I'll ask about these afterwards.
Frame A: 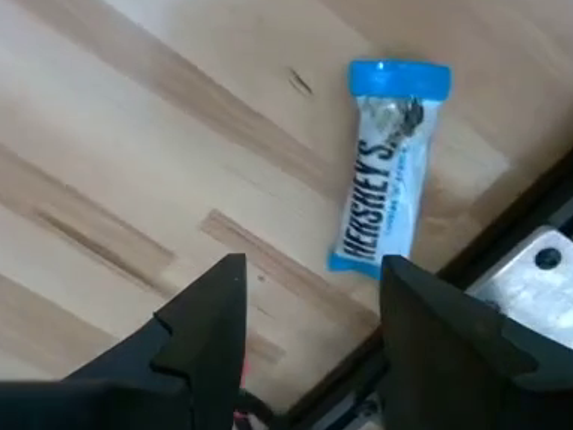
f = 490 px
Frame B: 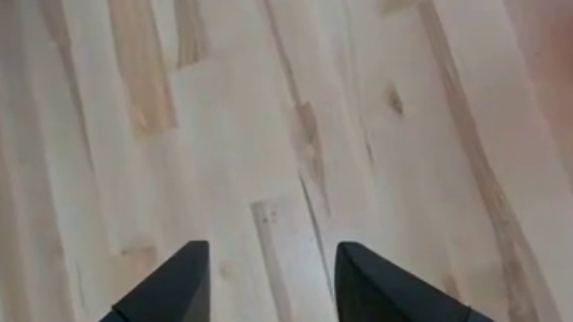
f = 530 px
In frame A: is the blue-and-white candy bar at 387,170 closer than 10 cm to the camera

No

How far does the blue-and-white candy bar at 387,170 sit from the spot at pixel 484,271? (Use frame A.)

Roughly 5.8 cm in a straight line.

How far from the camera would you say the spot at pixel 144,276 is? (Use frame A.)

Its depth is about 21.6 cm.

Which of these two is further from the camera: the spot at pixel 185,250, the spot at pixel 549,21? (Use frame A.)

the spot at pixel 185,250

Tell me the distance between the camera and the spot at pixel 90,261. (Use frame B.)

44.3 cm or so.

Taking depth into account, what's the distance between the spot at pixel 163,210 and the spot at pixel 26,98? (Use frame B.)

They're about 18.2 cm apart.

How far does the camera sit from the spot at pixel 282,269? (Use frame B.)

Close to 40.6 cm.

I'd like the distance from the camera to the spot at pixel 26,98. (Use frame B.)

Roughly 48.2 cm from the viewpoint.

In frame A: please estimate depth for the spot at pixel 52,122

I'd say 18.3 cm.

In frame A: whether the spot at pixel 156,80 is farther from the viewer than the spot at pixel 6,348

No

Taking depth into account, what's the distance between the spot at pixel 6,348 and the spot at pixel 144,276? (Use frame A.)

About 8.6 cm, straight-line.

